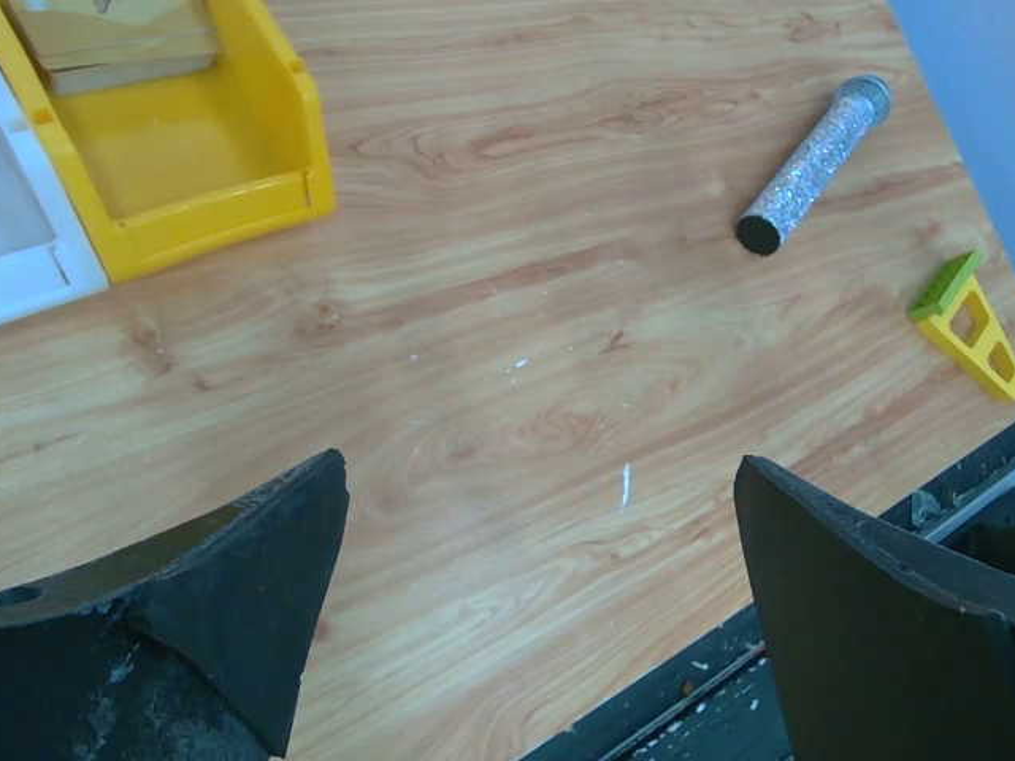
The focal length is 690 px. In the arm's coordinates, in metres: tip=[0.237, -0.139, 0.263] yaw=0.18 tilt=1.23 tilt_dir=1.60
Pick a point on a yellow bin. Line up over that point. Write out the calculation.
Yellow bin: at (186, 154)
Where the gripper would land: (357, 546)
Error right in the picture ≈ -0.115 m
Error up in the picture ≈ 0.210 m
Picture right, in the arm's axes = (cos(yaw), sin(yaw)) = (cos(0.18), sin(0.18)) = (0.984, 0.179)
Picture up, in the arm's axes = (-sin(yaw), cos(yaw)) = (-0.179, 0.984)
Move = error right × picture right + error up × picture up = -0.115 × (0.984, 0.179) + 0.210 × (-0.179, 0.984) = (-0.151, 0.186) m
Goal = tip + move = (0.237, -0.139) + (-0.151, 0.186) = (0.086, 0.047) m
Length of the move = √((-0.151)² + 0.186²) = 0.240 m
Lined up before moving (within 0.02 m)? 0.240 ≥ 0.02, so no
